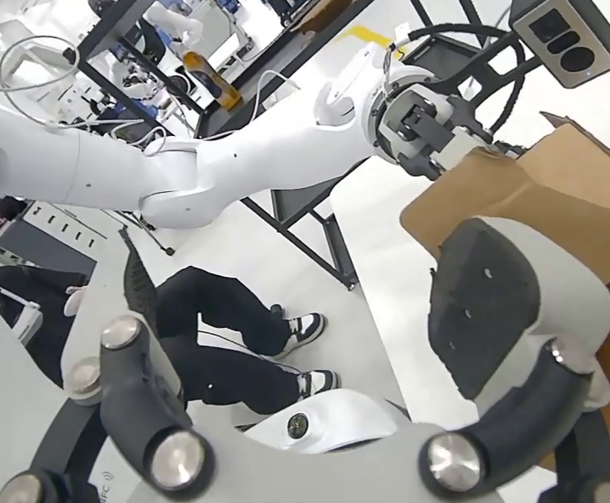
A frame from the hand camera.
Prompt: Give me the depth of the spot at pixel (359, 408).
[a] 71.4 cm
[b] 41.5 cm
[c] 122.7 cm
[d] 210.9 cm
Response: a

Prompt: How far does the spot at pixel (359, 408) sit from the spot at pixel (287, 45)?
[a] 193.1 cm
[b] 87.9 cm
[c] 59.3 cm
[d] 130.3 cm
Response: b

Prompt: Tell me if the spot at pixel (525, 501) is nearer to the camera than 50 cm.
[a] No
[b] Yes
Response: b

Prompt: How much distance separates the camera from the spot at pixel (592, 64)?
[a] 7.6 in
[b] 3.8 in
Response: a

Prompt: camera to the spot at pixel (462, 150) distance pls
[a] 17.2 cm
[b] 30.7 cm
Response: a

